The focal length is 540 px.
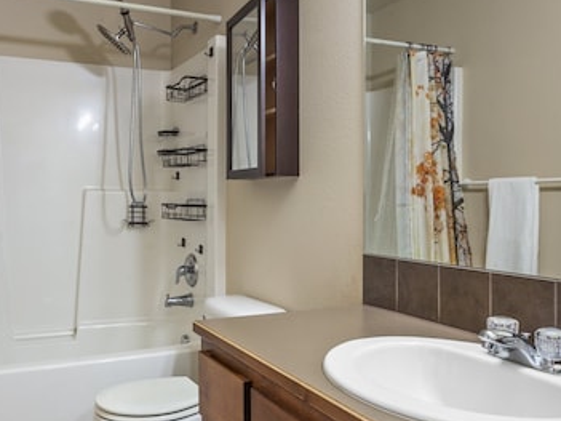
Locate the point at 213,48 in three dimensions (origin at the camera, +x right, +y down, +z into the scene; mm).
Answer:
(-320, -760, 2484)

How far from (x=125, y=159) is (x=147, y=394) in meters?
1.59

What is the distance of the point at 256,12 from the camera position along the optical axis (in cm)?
202

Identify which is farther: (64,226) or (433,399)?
(64,226)

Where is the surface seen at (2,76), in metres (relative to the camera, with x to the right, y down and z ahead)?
(-1.53, -0.74, 2.78)

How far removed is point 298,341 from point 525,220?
55cm

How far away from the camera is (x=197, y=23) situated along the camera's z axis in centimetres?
285

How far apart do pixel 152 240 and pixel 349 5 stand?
191cm

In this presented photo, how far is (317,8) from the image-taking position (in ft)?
6.10

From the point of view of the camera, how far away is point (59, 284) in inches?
114

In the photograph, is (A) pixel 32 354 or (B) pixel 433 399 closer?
(B) pixel 433 399

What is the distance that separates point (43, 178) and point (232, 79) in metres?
1.33

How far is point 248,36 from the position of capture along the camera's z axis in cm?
216

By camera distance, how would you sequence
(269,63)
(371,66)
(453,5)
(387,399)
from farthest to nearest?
(269,63) → (371,66) → (453,5) → (387,399)

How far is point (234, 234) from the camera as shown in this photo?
2.47 metres

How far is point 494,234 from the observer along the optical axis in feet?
4.17

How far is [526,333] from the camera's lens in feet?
3.85

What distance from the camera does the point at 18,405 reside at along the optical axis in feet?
6.90

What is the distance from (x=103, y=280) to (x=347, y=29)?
201 centimetres

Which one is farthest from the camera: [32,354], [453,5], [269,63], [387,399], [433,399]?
[32,354]

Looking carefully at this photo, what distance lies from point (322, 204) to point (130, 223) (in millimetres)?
1605

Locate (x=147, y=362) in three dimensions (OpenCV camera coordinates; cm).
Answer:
(-60, 68, 238)
